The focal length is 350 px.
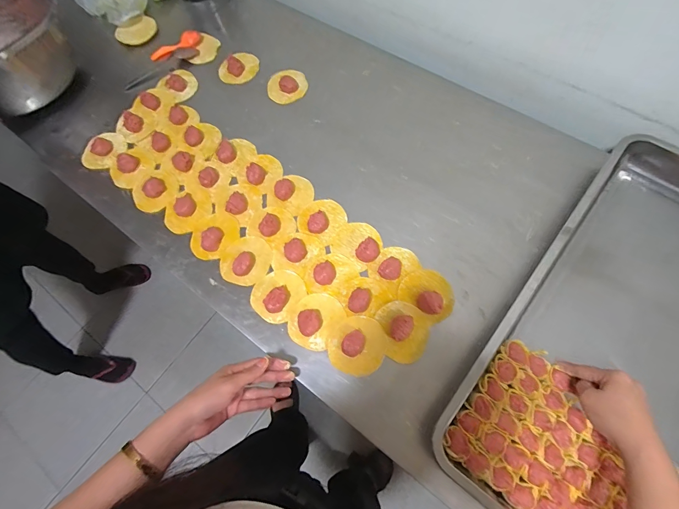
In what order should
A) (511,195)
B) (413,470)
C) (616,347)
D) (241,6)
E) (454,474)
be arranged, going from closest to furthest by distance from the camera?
(454,474)
(413,470)
(616,347)
(511,195)
(241,6)

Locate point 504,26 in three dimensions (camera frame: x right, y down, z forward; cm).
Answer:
(28.7, -39.7, 60.0)

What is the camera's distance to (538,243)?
541mm

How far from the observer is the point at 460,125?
24.29 inches

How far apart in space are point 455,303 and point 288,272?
25.9 cm

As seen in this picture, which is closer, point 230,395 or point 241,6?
point 230,395

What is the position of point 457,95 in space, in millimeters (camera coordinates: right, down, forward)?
(226, -304, 661)

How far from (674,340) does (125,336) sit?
1.620 meters

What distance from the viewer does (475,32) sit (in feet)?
2.050

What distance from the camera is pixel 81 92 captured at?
2.331 ft

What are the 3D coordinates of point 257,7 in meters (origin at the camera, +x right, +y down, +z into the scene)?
(-0.193, -0.584, 0.818)

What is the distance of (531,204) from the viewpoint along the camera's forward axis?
56.2 cm

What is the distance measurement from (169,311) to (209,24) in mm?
1016

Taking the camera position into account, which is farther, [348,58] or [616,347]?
[348,58]

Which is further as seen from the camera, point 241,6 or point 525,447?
point 241,6

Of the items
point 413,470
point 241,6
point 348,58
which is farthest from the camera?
point 241,6

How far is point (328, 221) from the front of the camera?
574 millimetres

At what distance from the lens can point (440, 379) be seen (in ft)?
1.605

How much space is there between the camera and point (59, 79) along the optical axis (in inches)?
26.54

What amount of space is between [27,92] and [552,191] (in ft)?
3.083

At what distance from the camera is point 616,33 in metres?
0.529

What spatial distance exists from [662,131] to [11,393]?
1.973 metres
